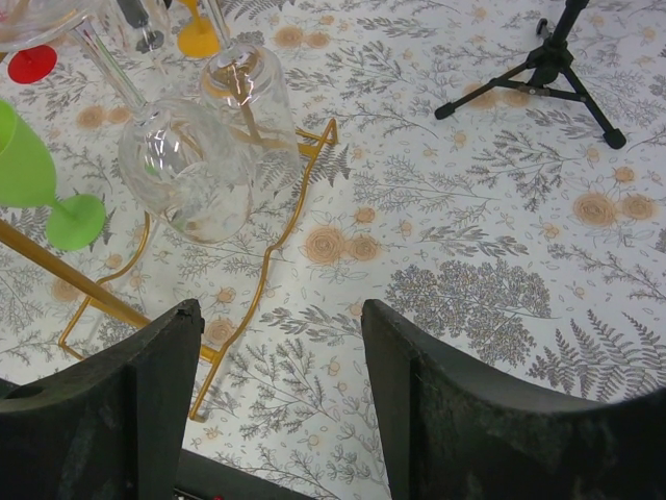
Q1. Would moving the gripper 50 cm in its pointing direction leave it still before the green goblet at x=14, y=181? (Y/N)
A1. N

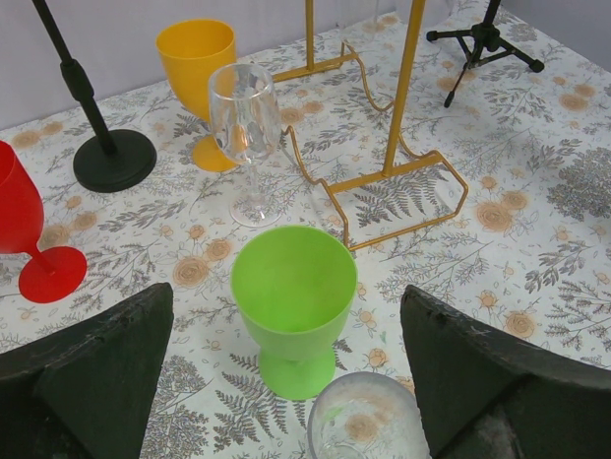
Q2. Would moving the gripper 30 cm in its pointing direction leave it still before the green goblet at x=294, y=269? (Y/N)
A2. N

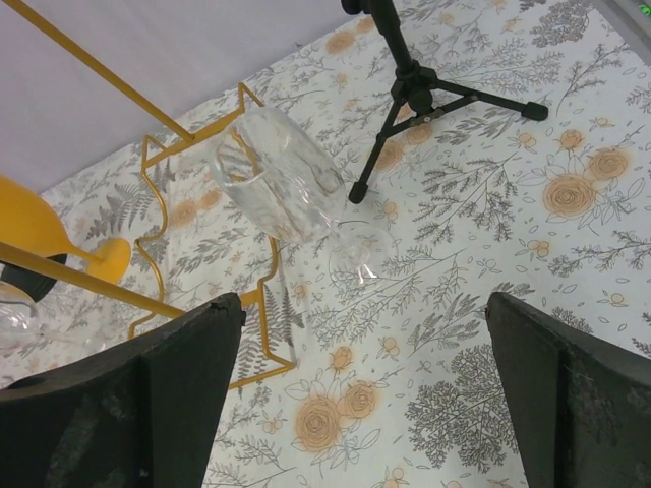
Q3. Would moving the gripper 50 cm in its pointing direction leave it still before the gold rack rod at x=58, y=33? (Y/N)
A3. N

